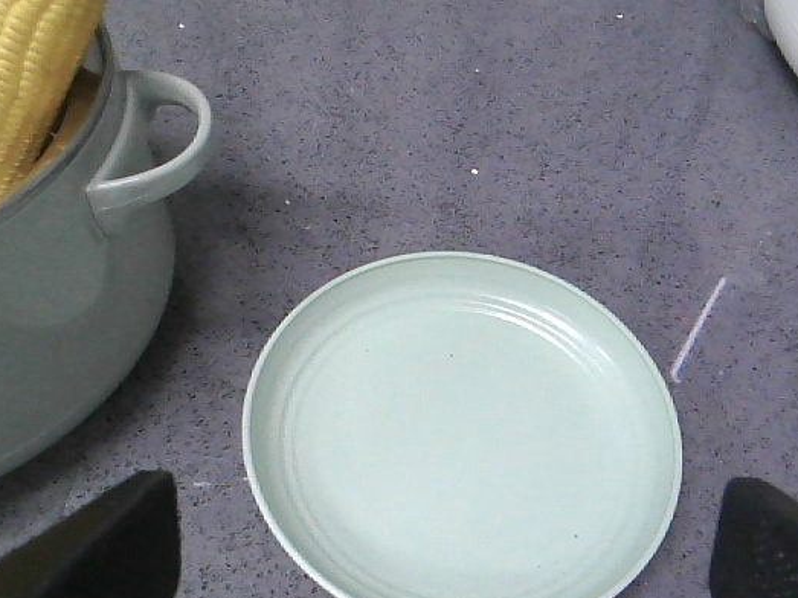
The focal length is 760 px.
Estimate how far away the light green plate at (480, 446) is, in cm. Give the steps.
True size ≈ 19.2 cm
Endpoints: (244, 446), (679, 446)
Size in the image = 679 − 244 = 435 px
Distance = focal length × true size ÷ size in the image = 760 × 19.2 ÷ 435 = 33.5 cm
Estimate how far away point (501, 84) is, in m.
0.55
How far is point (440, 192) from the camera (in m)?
0.47
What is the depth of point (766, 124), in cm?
55.2
